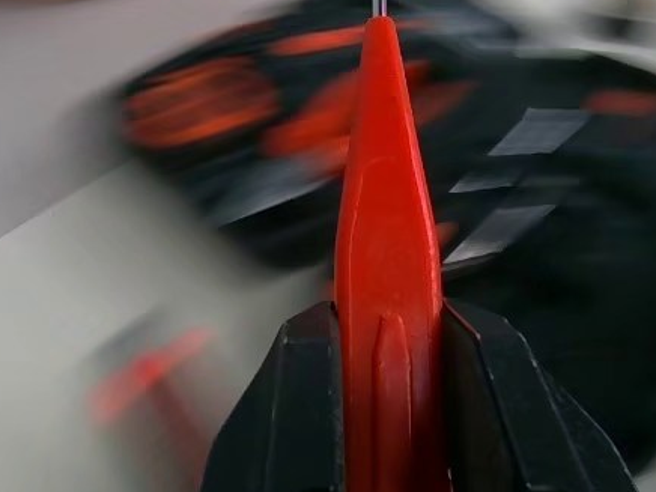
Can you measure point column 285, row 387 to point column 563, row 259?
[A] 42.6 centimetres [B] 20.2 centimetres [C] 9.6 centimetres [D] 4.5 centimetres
B
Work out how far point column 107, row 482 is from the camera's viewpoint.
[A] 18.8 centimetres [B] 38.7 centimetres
A
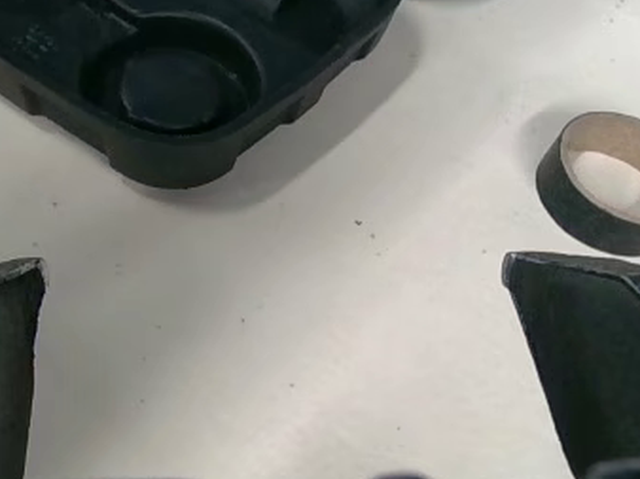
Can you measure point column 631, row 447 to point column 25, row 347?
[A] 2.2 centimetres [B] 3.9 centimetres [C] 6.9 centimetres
C
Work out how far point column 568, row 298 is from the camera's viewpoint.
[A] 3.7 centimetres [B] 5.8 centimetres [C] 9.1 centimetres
C
